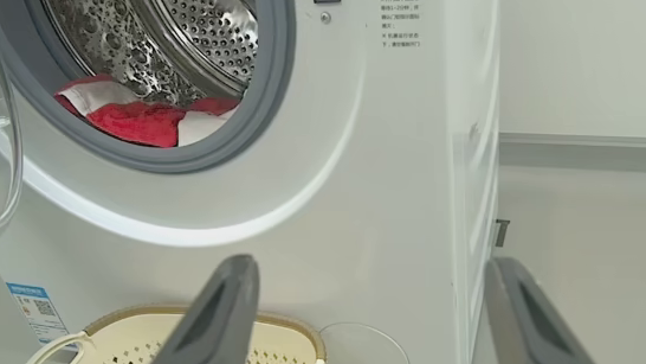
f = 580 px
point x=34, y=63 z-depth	0.622 m
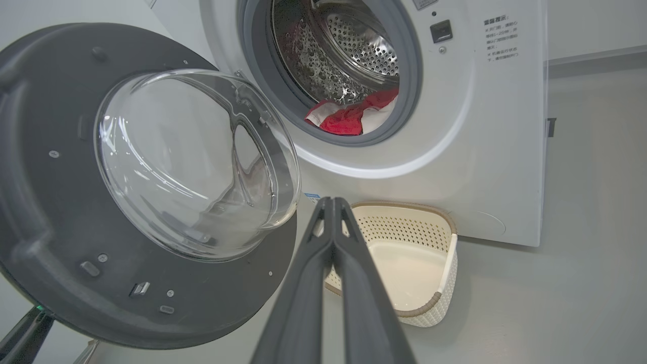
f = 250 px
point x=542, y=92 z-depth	0.269 m
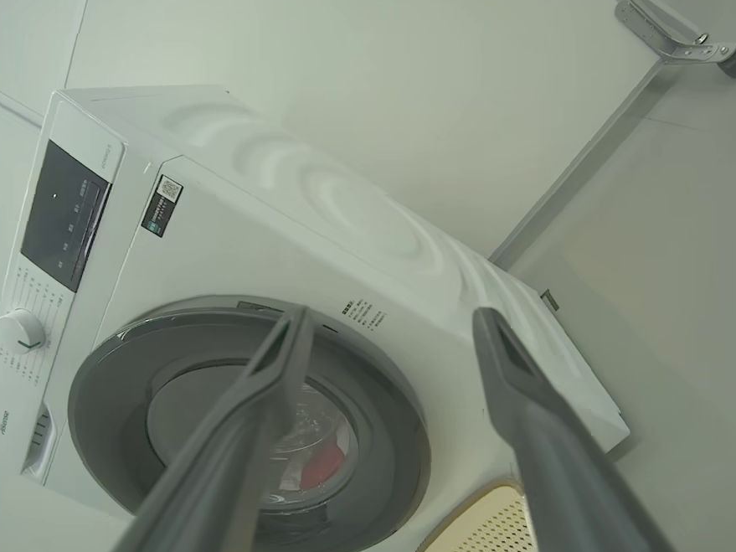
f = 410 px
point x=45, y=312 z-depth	0.475 m
